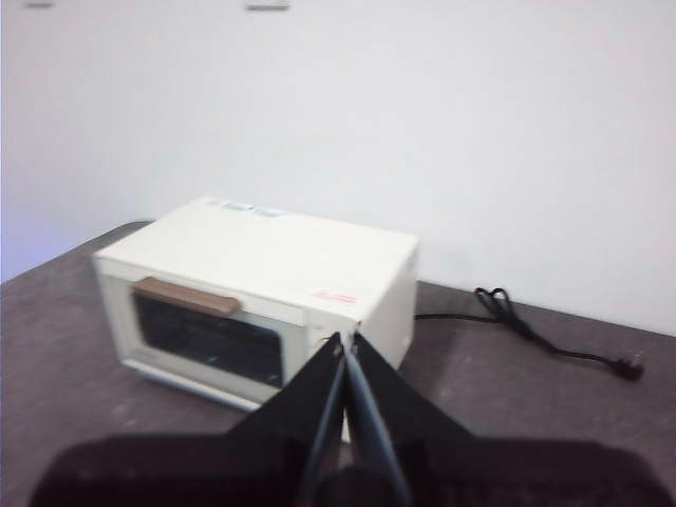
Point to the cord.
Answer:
[525,329]

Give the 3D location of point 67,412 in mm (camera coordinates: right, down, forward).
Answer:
(-366, 210, 626)

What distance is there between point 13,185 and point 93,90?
0.390 meters

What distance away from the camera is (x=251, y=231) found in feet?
2.072

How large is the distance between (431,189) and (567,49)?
0.279 metres

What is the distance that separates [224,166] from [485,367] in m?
0.604

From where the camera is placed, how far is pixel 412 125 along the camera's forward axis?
0.771 meters

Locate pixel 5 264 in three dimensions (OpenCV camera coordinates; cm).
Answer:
(-90.9, 3.4, 127.4)

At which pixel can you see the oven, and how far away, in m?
(254,301), 0.510 m

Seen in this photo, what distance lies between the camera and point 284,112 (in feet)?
2.758

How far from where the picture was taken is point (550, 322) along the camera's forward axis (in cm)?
78.8

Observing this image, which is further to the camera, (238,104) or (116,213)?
(116,213)

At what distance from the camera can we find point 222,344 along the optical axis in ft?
1.941

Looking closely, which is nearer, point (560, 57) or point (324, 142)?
point (560, 57)

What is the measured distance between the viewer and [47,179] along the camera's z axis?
3.645ft

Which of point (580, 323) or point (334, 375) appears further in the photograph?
point (580, 323)

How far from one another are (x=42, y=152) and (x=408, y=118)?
33.24 inches

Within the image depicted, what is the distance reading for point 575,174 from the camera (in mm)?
713

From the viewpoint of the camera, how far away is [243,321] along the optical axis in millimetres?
536
